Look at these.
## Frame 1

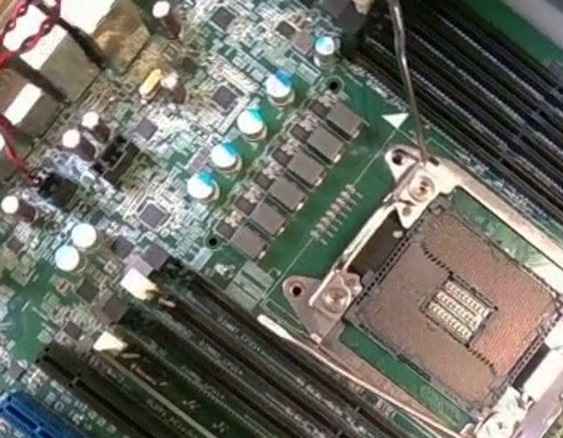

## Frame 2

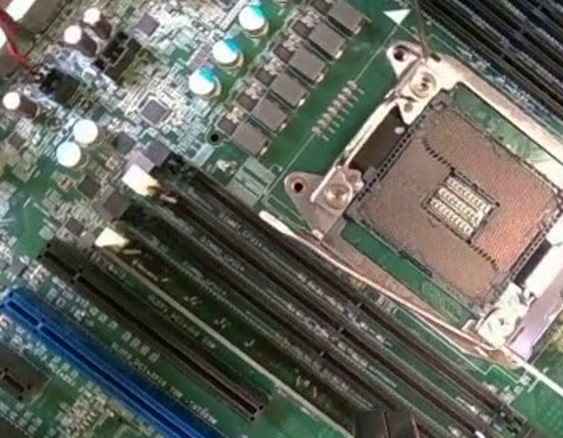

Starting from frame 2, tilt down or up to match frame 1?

up

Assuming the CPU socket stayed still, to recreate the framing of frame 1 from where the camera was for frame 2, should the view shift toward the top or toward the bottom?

toward the top

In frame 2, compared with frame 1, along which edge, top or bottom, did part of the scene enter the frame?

bottom

